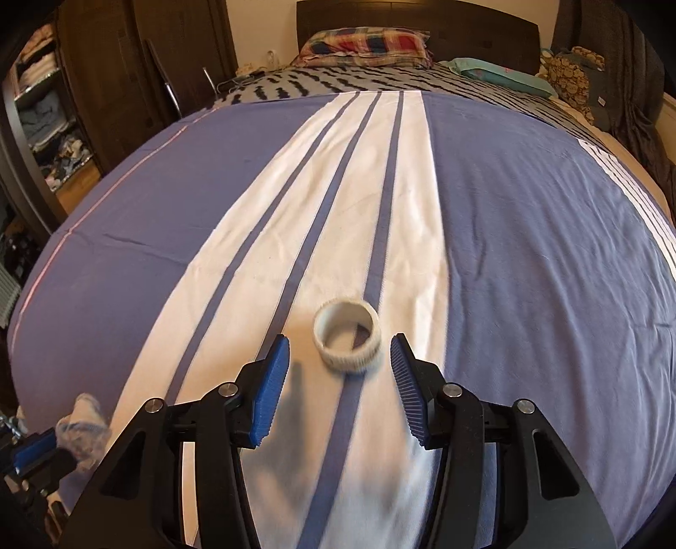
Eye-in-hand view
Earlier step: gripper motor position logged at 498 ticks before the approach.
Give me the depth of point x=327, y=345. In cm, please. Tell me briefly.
Looks like 14.2 cm.
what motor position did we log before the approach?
498 ticks
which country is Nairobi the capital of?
Kenya
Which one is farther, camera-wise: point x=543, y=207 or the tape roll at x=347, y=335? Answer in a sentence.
Point x=543, y=207 is more distant.
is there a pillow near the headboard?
Yes, there's a pillow up by the headboard.
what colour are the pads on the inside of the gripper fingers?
The finger pads are blue.
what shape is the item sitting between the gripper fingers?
a short hollow ring
